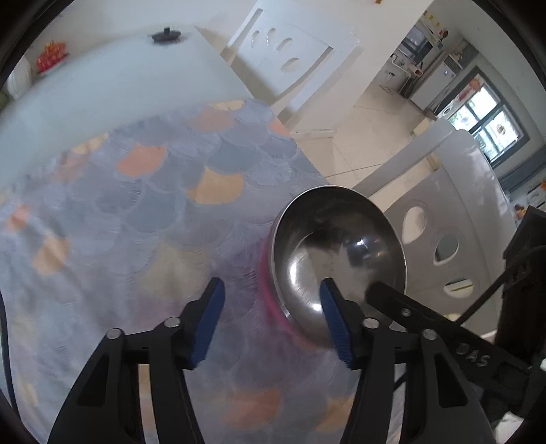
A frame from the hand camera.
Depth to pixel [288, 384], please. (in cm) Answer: 14.6 cm
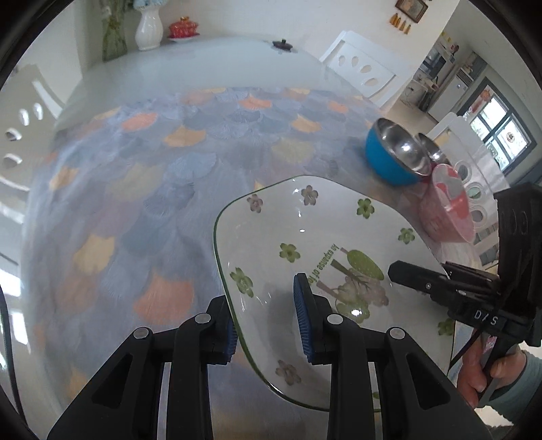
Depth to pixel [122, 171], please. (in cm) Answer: 19.7 cm
